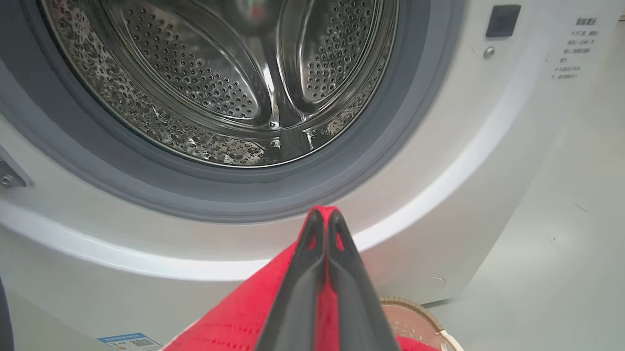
At what distance from the camera does pixel (x=431, y=75) appear? Use centimetres.
From the look of it, pixel (x=431, y=75) is 20.5 cm from the camera.
What's the straight distance from pixel (x=431, y=75) over to pixel (x=454, y=4)? Use centimetres.
The actual distance between pixel (x=431, y=75) and pixel (x=454, y=4) is close to 4.9 cm.
Taking depth into account, what's the distance between pixel (x=83, y=190) and pixel (x=59, y=193)? Use centimetres.
The estimated distance from pixel (x=59, y=193) to pixel (x=83, y=190) is 2.0 cm.
Compute the norm of the vector from pixel (x=502, y=87) to pixel (x=482, y=119). Use centimetres.
From pixel (x=502, y=87) to pixel (x=482, y=119) it is 2.9 cm.
What distance separates pixel (x=454, y=4) from the camera? Use centimetres.
Relative to the camera, pixel (x=454, y=4) sits at a depth of 17.9 cm.
Camera-to-pixel (x=59, y=193) range? Use centimetres.
Relative to the camera, pixel (x=59, y=193) sits at a depth of 22.6 cm.
Looking at this photo, what's the depth of pixel (x=475, y=109)? Use centimetres.
In camera coordinates, pixel (x=475, y=109) has a depth of 22.0 cm.
